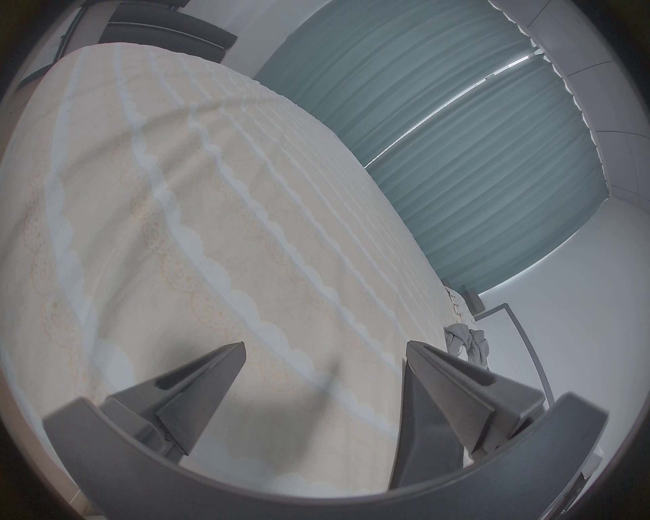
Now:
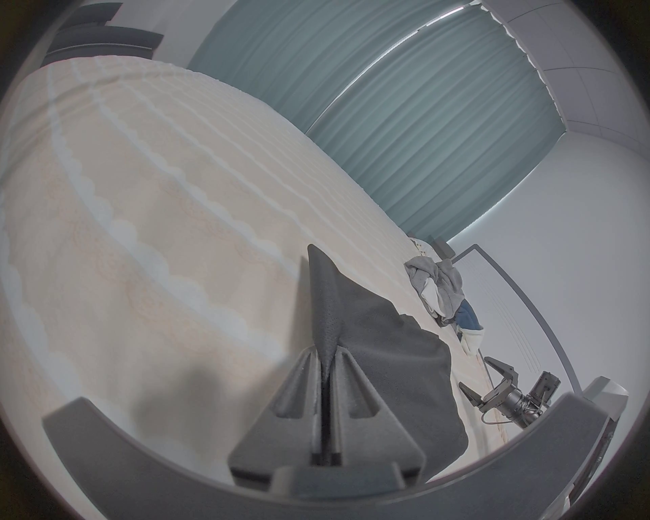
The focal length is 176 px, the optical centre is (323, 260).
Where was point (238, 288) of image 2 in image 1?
[383, 399]
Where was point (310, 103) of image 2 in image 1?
[374, 138]
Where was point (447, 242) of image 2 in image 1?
[479, 295]
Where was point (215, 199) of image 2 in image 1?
[359, 320]
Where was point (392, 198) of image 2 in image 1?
[435, 243]
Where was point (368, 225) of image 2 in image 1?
[423, 292]
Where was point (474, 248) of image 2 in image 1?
[504, 307]
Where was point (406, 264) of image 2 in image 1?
[446, 329]
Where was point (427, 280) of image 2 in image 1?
[460, 348]
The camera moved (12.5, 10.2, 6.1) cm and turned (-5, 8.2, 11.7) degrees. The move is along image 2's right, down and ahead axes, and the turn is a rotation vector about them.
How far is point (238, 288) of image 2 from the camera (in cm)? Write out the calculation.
In image 1: (383, 399)
Lens distortion: too large to triangulate
Estimated depth ~ 11.2 cm
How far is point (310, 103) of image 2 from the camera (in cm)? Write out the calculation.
In image 1: (374, 138)
Lens distortion: too large to triangulate
Estimated depth ~ 114.8 cm
